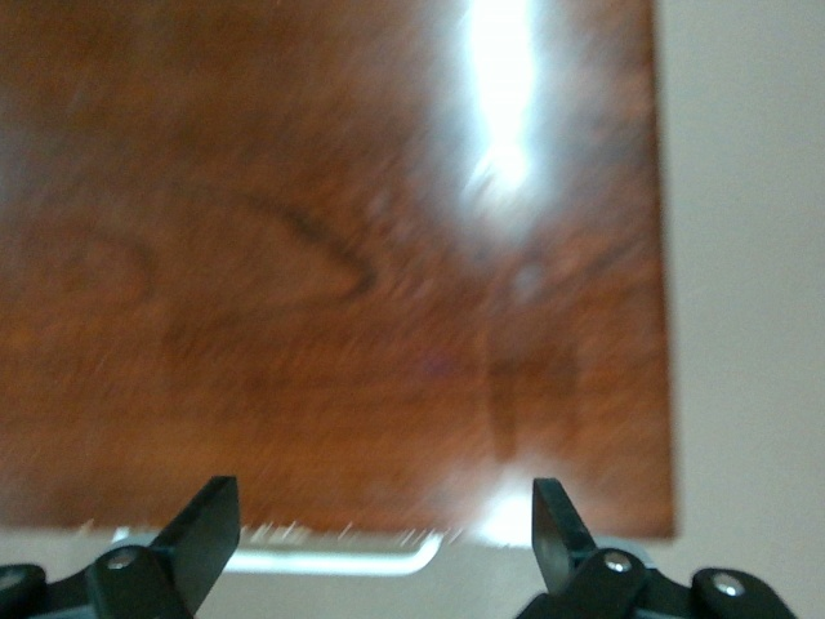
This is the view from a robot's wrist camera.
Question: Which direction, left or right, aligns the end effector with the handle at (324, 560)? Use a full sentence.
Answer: The side of the gripper that the handle at (324, 560) is on is the left.

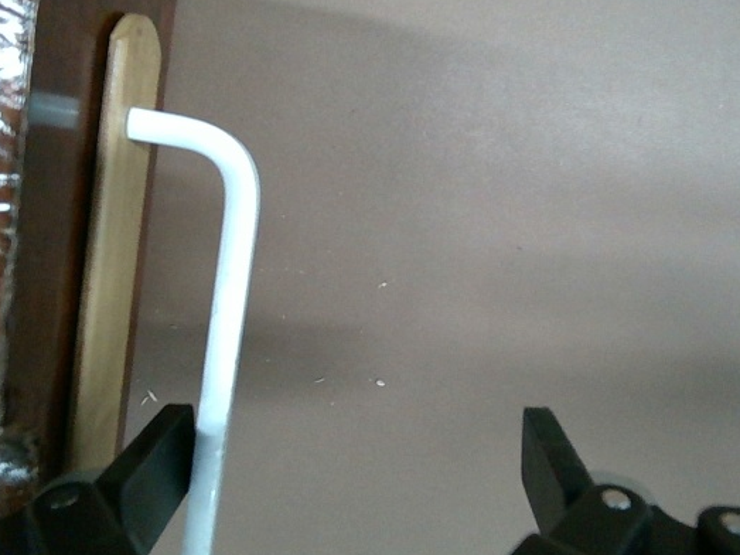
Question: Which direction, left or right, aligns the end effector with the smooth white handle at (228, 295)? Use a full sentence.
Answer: The side of the gripper that the smooth white handle at (228, 295) is on is the left.

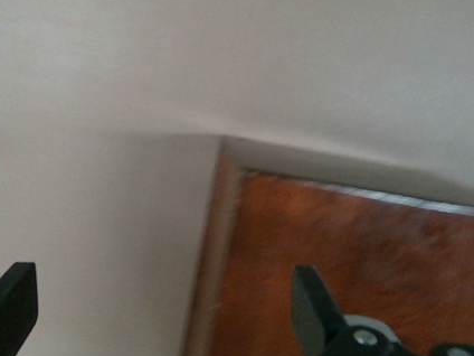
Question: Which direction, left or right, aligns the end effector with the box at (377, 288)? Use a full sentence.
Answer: The side of the gripper that the box at (377, 288) is on is the right.

